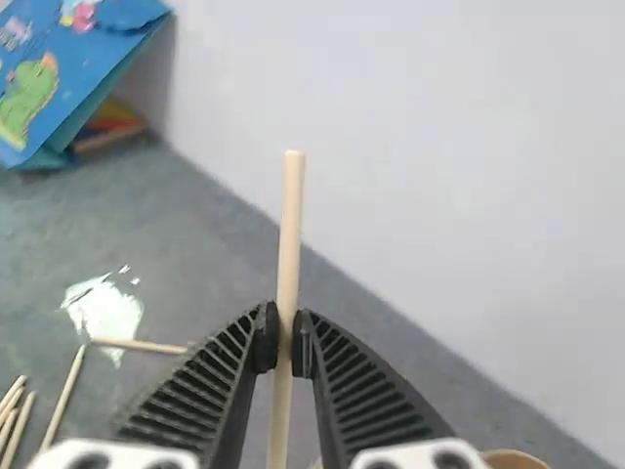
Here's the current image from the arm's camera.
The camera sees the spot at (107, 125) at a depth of 62.5 centimeters.
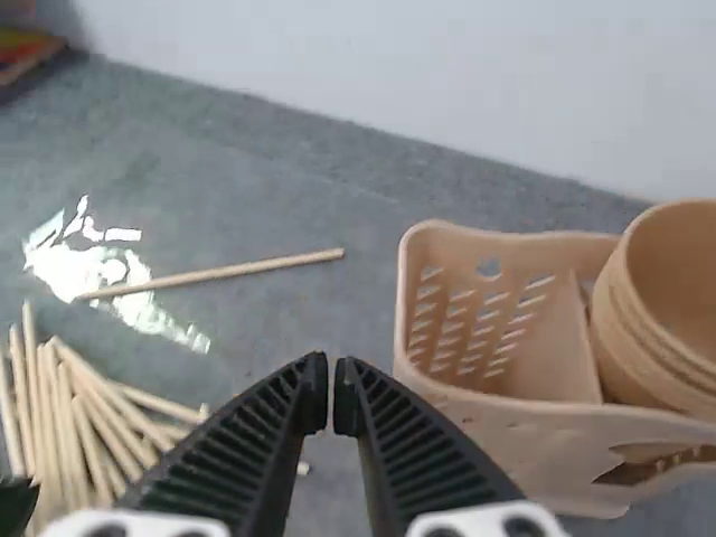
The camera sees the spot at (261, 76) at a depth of 48.4 centimeters.
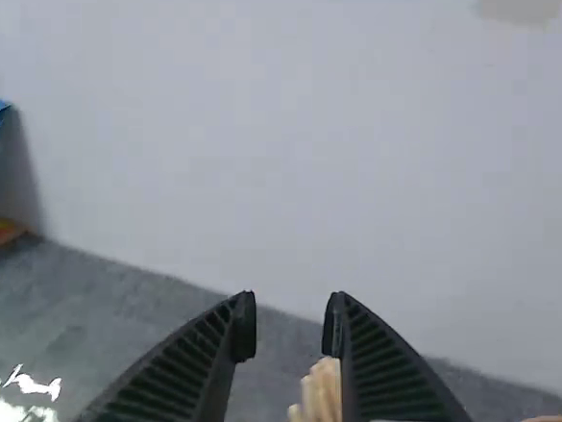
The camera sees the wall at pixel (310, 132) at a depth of 38.0 centimeters.
